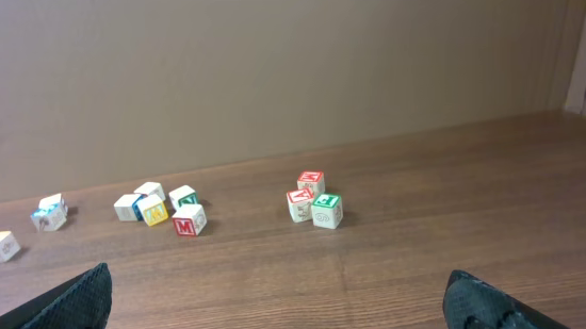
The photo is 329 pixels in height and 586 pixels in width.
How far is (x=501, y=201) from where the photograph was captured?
43.0 centimetres

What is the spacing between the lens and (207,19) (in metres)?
0.54

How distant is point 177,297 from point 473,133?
54.3 cm

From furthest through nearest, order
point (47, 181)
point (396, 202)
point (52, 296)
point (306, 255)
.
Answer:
1. point (47, 181)
2. point (396, 202)
3. point (306, 255)
4. point (52, 296)

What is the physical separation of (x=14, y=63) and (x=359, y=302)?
625mm

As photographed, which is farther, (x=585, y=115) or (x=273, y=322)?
(x=585, y=115)

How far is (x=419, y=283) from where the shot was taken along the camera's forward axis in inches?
13.07

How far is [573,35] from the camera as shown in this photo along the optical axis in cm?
60.8

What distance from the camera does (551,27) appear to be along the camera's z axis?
1.961 feet

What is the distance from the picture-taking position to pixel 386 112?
2.083 ft

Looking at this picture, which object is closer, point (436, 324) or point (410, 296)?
point (436, 324)

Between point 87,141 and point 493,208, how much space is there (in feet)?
2.10

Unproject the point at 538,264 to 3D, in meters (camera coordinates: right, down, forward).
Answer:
(0.231, 0.094, 0.334)

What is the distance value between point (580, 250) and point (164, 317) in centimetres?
40.7

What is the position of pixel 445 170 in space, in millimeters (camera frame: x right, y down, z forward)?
(223, 9, 514)

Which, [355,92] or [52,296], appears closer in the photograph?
[52,296]

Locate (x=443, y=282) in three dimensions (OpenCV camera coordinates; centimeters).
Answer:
(14.1, 11.1, 32.9)

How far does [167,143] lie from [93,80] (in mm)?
159

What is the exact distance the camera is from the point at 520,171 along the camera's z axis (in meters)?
0.48

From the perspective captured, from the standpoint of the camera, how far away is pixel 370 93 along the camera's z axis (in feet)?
2.02

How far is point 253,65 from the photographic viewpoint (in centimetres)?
57.4

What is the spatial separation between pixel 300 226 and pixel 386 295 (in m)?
0.14

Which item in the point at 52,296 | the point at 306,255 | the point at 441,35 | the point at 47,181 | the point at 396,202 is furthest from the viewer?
the point at 47,181
